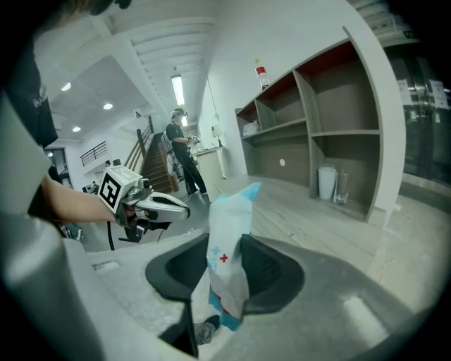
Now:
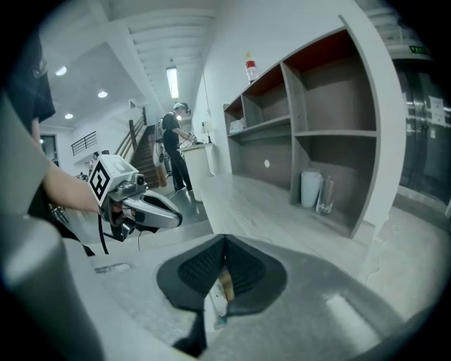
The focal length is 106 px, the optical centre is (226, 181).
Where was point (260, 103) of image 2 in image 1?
[272, 107]
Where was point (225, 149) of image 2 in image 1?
[238, 152]
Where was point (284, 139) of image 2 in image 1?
[298, 138]
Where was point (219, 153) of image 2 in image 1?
[231, 155]
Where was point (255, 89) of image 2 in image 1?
[268, 94]
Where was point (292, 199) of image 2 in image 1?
[311, 193]
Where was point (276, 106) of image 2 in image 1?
[288, 109]
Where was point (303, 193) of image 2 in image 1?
[321, 187]
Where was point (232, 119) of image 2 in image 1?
[244, 122]
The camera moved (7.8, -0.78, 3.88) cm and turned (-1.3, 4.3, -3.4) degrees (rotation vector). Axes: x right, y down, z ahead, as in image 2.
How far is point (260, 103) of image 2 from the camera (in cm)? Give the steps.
In image 1: (272, 107)
Lens distortion: too large to triangulate
Estimated depth ~ 55.8 cm
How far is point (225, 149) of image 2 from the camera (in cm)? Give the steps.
In image 1: (238, 152)
Lens distortion: small
With the camera's turn undone = (238, 152) rotated by (1.3, -4.3, 3.4) degrees = (232, 150)
Shift in x = 232 - 225 = 7 px, too small to triangulate
Estimated depth ~ 137.2 cm
